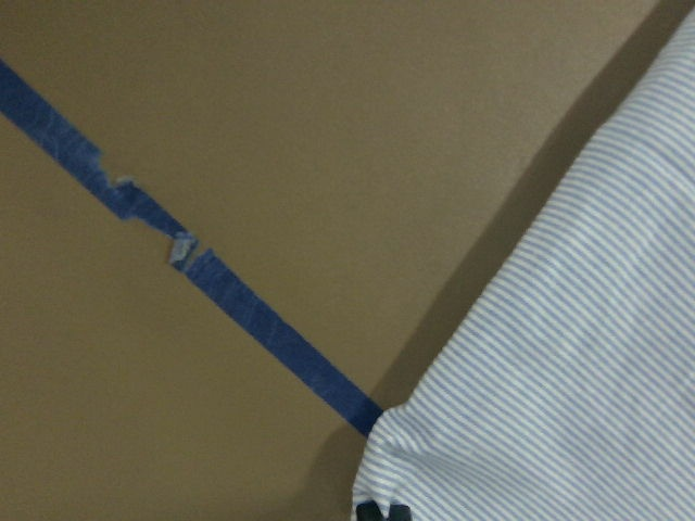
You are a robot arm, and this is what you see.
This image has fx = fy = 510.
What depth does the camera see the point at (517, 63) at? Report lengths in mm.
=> Depth: 155 mm.
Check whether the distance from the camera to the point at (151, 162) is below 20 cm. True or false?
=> true
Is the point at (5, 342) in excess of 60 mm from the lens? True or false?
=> true
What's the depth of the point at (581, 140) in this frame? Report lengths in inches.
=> Looks like 6.4 in.
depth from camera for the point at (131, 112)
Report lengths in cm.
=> About 13.7 cm.
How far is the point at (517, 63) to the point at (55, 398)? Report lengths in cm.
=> The distance is about 16.8 cm.
